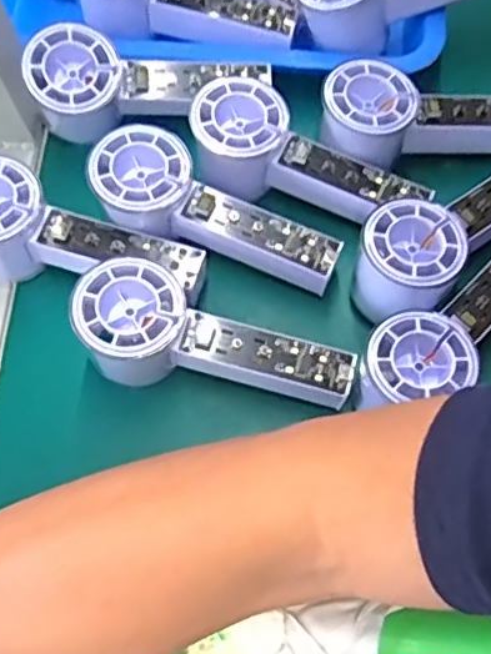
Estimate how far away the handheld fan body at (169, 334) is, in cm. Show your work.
Edge pixels: (74, 287), (341, 409)
Real size ~ 16.0 cm
Apparent size = sqrt((341 - 74)**2 + (409 - 287)**2) = 294 px
Focal length ~ 700 px
Depth = focal length * real size / apparent size = 700 * 16.0 / 294 = 38.1 cm
